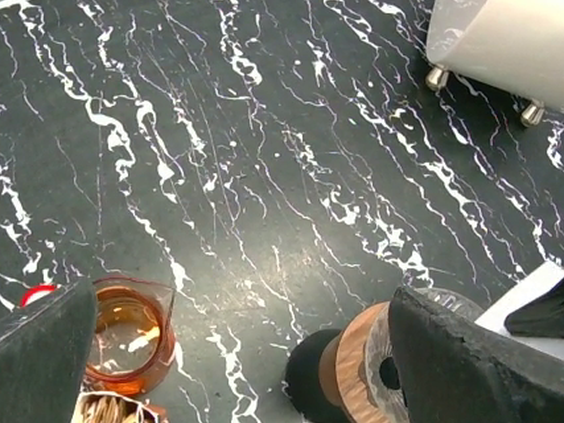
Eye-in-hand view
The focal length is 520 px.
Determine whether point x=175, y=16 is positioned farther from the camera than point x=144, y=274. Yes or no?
Yes
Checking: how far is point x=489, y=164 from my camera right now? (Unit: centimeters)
62.7cm
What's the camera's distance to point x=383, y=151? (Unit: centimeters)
60.0cm
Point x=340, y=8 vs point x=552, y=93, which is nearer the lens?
Point x=552, y=93
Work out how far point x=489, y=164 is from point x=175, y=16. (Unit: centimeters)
40.6cm
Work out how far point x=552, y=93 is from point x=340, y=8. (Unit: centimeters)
26.6cm
